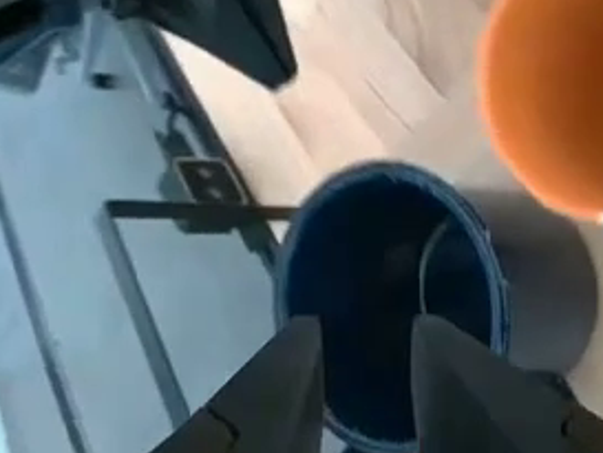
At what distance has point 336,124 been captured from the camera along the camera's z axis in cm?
43.6

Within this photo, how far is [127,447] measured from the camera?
2.091 metres

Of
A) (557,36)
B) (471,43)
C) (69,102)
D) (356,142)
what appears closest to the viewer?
(557,36)

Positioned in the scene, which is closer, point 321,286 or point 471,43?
point 321,286

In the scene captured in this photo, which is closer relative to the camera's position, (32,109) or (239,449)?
(239,449)

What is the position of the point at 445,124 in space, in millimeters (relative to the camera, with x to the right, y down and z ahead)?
(67, -47, 331)

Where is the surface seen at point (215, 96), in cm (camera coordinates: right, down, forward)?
(-6.3, -9.5, 52.3)

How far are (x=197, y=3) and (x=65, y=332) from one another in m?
2.242

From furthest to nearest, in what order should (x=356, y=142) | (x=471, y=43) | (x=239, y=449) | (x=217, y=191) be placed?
(x=217, y=191), (x=356, y=142), (x=471, y=43), (x=239, y=449)

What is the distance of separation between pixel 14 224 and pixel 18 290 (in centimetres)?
24.7

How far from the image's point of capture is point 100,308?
221.0 cm

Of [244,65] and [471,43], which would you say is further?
[471,43]

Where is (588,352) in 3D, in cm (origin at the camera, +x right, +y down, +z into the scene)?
(11.4, 5.0, 28.2)

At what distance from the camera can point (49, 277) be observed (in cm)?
244.2

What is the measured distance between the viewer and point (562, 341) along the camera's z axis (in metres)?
0.264

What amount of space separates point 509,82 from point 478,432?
0.508 ft

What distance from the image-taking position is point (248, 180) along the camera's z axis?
49.5 centimetres

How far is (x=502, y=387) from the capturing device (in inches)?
3.19

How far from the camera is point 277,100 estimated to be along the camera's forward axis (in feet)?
1.556

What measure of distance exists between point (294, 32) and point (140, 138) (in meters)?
1.683

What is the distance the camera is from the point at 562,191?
7.84 inches

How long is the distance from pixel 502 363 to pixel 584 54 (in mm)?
179

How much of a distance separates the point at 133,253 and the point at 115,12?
102 mm
